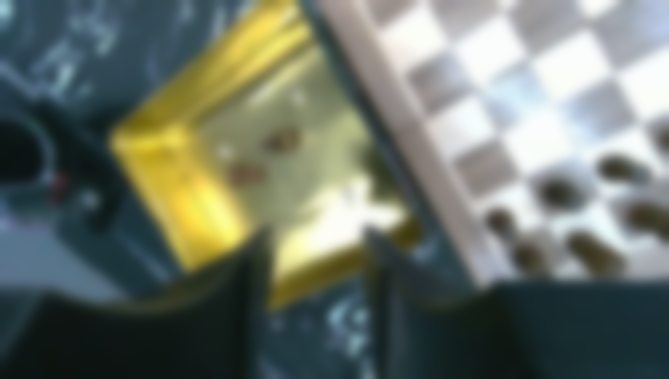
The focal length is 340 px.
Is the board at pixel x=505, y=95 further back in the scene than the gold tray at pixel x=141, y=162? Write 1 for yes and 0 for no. 0
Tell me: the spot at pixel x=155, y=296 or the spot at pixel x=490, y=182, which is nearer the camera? the spot at pixel x=155, y=296
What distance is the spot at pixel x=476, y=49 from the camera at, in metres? 0.191 metres
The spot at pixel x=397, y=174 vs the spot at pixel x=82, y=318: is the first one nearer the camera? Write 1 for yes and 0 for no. 0
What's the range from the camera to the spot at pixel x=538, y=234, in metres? 0.202 metres
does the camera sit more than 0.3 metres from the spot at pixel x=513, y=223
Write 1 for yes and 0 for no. 0
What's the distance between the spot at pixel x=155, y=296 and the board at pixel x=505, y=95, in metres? 0.195 metres
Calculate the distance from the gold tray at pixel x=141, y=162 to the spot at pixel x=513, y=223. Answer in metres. 0.257 metres
